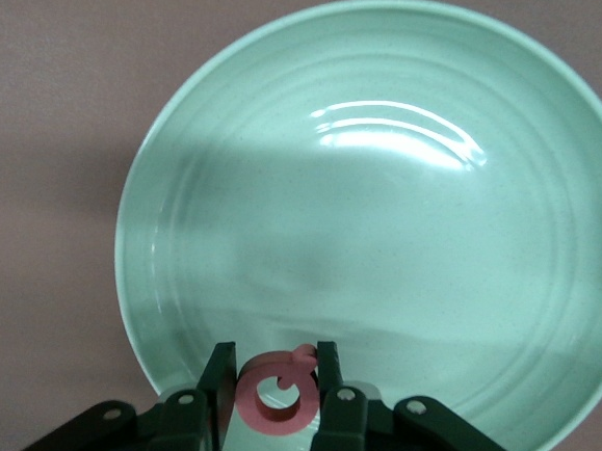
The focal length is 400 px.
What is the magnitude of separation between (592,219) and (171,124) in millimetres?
163

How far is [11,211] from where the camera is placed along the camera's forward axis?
0.589 ft

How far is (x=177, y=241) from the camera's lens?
0.169m

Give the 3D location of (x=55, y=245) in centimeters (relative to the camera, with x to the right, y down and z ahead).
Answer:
(-11.1, 0.9, 18.1)

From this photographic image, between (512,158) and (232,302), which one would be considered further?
(232,302)

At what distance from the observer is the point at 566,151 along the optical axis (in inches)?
5.84

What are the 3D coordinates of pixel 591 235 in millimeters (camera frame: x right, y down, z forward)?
(112, 4, 153)

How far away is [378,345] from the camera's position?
0.579 feet

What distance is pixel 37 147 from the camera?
0.173 meters

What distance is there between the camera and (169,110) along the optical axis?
145 mm

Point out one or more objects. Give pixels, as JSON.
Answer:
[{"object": "pink letter", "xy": [275, 390]}]

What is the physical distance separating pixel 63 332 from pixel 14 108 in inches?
4.06

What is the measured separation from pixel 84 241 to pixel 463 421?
0.539ft

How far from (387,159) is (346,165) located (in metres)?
0.016

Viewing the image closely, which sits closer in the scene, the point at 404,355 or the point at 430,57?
the point at 430,57

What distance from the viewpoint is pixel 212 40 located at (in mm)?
161

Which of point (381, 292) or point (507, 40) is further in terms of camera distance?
point (381, 292)

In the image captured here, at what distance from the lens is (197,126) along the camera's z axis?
15.4cm
